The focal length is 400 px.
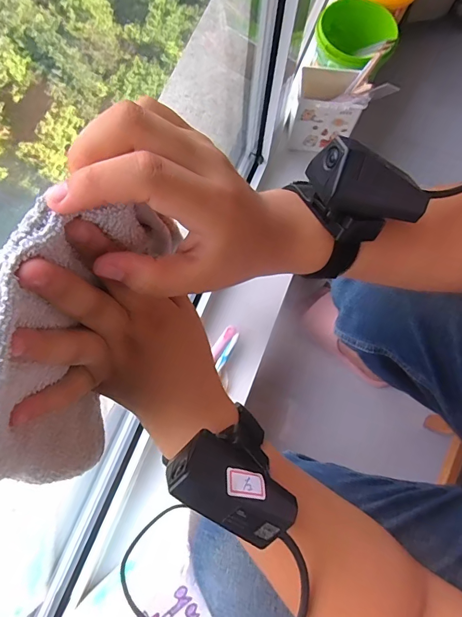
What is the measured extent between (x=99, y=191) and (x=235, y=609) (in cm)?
31.3

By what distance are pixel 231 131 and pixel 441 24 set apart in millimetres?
746

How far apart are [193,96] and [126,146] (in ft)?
2.342

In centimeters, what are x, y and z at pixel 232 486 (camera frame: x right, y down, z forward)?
(0.1, 9.0, 20.2)

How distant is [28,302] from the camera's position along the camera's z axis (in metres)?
0.167

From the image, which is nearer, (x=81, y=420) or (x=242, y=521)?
(x=242, y=521)

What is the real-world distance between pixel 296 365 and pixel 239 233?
95.4 centimetres

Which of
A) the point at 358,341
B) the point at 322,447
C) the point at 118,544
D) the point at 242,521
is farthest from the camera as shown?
the point at 322,447

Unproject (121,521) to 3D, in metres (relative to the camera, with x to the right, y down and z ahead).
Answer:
(-0.172, 0.336, 0.627)

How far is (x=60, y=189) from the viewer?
0.505 ft

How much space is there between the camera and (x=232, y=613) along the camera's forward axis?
0.996 ft

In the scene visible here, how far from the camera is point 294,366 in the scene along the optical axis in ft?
3.669

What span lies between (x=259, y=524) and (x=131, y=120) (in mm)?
202

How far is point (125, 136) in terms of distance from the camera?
157 millimetres

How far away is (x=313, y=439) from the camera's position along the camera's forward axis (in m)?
0.938

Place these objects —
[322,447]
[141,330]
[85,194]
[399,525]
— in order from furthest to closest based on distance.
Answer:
[322,447]
[399,525]
[141,330]
[85,194]

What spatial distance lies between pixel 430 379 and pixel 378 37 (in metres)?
0.656

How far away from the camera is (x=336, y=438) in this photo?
89.0 cm

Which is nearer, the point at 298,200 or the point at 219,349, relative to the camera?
the point at 298,200

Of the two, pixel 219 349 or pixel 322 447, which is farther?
pixel 322 447

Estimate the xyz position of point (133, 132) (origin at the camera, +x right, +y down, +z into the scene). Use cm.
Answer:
(-3.8, -6.9, 15.7)

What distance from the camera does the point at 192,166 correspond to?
0.172 m

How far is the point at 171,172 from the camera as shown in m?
0.158
